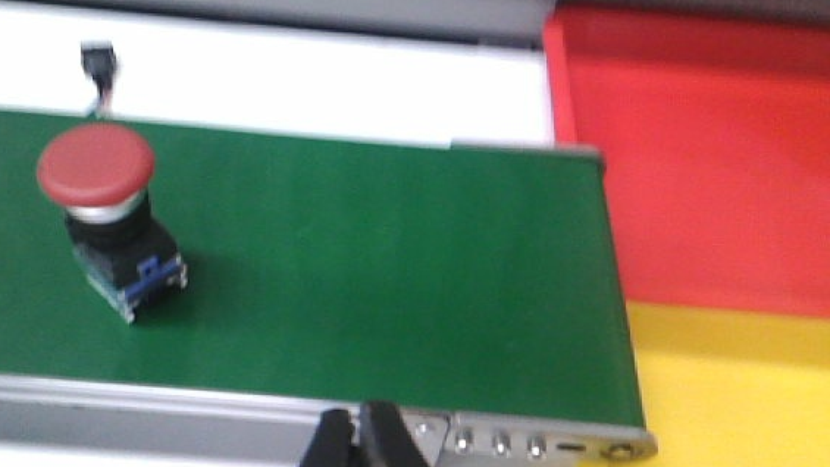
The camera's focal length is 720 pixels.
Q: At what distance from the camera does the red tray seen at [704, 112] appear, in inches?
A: That's 19.3in.
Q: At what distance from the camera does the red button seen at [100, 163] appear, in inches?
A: That's 9.8in.
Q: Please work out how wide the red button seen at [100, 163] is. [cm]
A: I'd say 3.8cm.
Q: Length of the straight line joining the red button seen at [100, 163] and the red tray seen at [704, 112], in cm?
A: Around 40.8cm.
